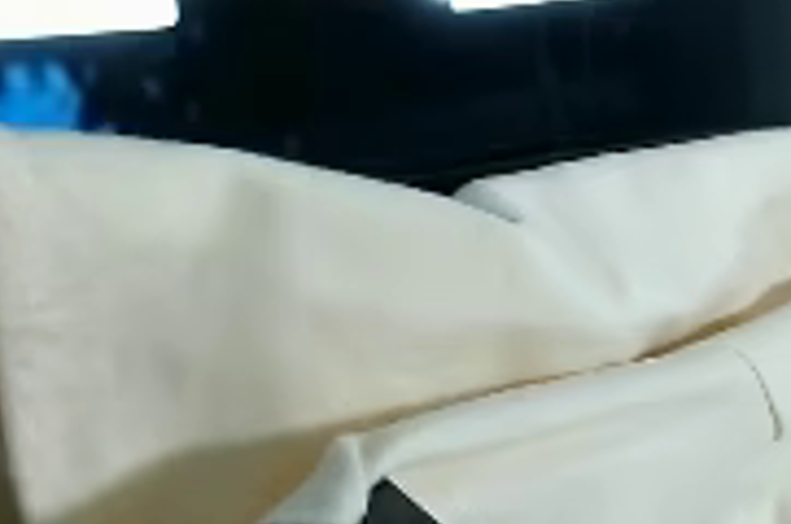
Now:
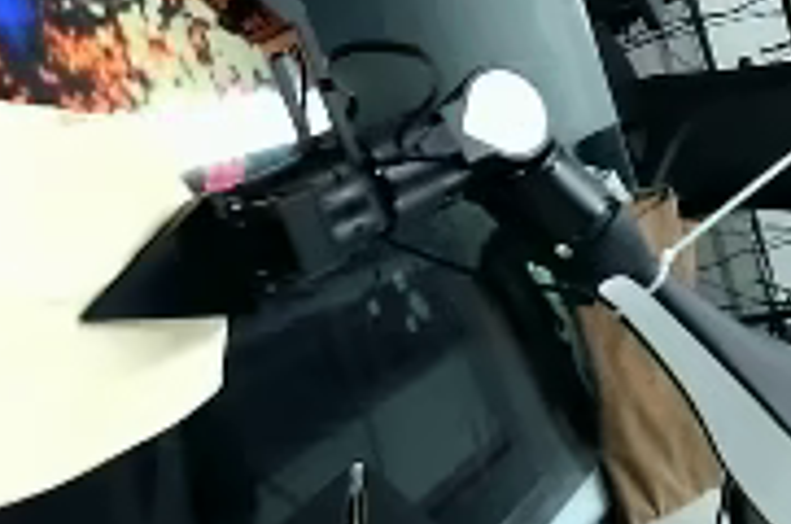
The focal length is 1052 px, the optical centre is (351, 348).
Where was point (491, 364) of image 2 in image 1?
out of view
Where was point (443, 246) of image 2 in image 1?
out of view
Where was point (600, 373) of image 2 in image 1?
out of view
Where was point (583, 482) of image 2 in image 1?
out of view
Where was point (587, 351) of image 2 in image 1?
out of view
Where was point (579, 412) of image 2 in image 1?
out of view
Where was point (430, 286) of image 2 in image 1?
out of view
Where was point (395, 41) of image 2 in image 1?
out of view
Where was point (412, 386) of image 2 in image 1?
out of view
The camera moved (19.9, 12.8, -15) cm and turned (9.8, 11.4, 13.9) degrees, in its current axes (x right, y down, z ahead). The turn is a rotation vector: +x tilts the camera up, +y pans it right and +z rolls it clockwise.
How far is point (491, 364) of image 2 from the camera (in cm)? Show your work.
Match in image 1: out of view, so can't triangulate
Depth by eye ≈ 84.5 cm
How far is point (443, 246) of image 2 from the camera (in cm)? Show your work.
Match in image 1: out of view, so can't triangulate
Depth by eye ≈ 81.1 cm
